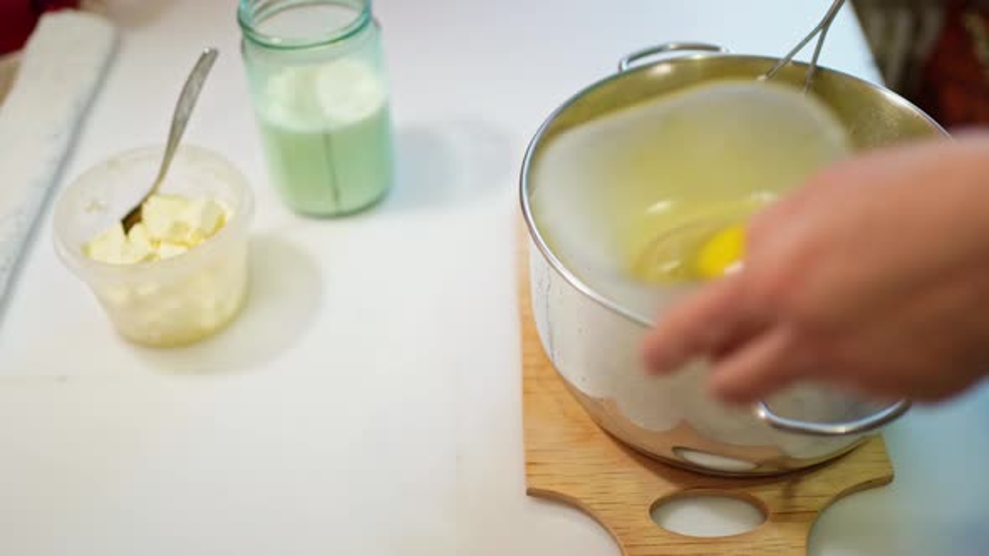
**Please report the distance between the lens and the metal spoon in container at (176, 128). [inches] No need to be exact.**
about 34 inches

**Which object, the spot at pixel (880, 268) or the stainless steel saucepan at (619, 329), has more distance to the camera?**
the stainless steel saucepan at (619, 329)

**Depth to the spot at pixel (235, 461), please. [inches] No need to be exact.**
about 30 inches

